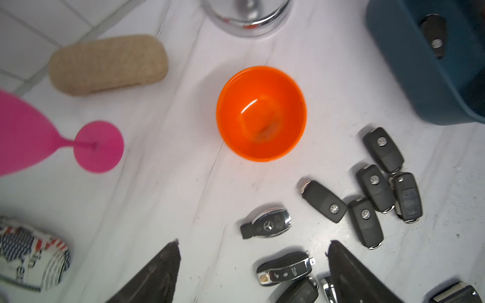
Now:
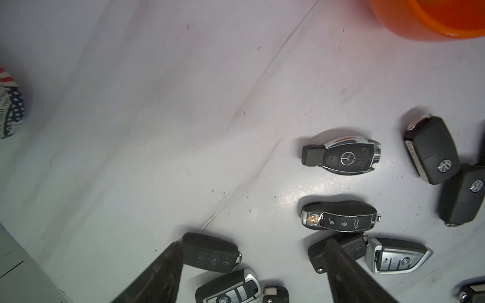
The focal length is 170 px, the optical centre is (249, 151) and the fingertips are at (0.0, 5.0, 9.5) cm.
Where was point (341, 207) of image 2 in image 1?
[282, 261]
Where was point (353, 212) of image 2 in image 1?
[291, 262]
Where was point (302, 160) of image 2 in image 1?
[242, 236]
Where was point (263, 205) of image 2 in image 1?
[228, 278]
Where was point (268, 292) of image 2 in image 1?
out of view
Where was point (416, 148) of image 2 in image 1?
[310, 203]
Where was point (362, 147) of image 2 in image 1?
[274, 215]
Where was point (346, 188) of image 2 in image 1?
[283, 244]
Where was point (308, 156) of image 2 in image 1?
[242, 232]
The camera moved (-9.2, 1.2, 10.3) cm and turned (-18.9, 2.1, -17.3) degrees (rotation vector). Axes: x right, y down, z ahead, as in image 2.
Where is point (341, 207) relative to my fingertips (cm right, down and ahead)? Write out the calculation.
In image 1: (282, 261)
Lens distortion: small
With the camera's turn undone = (282, 261) rotated by (18.9, -2.1, 17.3) degrees = (250, 197)
Disparity in x = 250 - 341 = -91 px
Pixels from centre = 250 - 249 = 1 px
Depth = (focal length × move right - pixels from centre × move ahead) / disparity = (170 × (-9.2) - 1 × 10.3) / (-91) = (-1564 - 10.3) / (-91) = -1574.3 / (-91) = 17.3 cm
Right of the camera ≈ 9.4 cm
Down from the camera ≈ 5.3 cm
From the fingertips = (right, down, depth) - fingertips = (9.4, 5.3, 17.3) - (0.0, 5.0, 9.5) = (9.4, 0.3, 7.8) cm
Would the fingertips close on that exact spot? no
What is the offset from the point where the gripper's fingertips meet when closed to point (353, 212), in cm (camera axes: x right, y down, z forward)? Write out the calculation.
In image 1: (291, 262)
Lens distortion: small
With the camera's turn undone = (291, 262) rotated by (18.9, -2.1, 17.3) degrees = (257, 200)
Disparity in x = 257 - 353 = -96 px
Pixels from centre = 257 - 249 = 8 px
Depth = (focal length × move right - pixels from centre × move ahead) / disparity = (170 × (-9.2) - 8 × 10.3) / (-96) = (-1564 - 82.4) / (-96) = -1646.4 / (-96) = 17.2 cm
Right of the camera ≈ 10.5 cm
Down from the camera ≈ 5.7 cm
From the fingertips = (right, down, depth) - fingertips = (10.5, 5.7, 17.2) - (0.0, 5.0, 9.5) = (10.5, 0.7, 7.7) cm
Would the fingertips close on that exact spot? no
